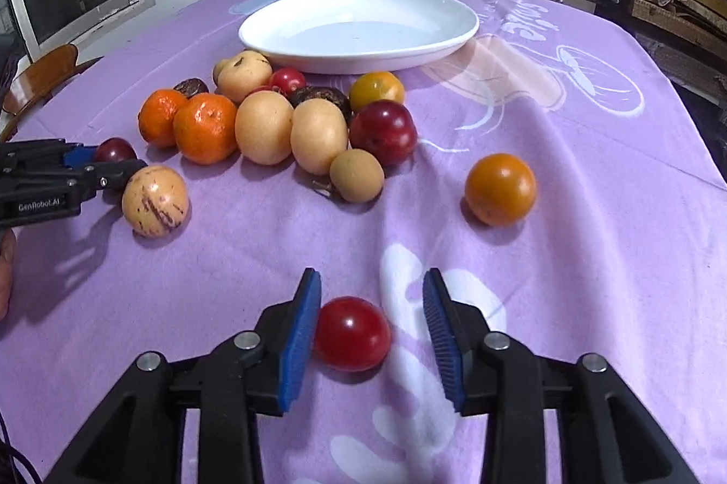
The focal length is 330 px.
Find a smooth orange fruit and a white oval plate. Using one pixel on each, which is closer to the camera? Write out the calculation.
Smooth orange fruit: at (502, 184), depth ≈ 15.4 cm
White oval plate: at (357, 28), depth ≈ 35.3 cm
Depths: 15.4 < 35.3
Closer to the camera: smooth orange fruit
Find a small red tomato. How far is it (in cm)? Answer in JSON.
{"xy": [351, 336], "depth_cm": 11.5}
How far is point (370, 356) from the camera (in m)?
0.116
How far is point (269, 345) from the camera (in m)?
0.077
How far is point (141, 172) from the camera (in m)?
0.160
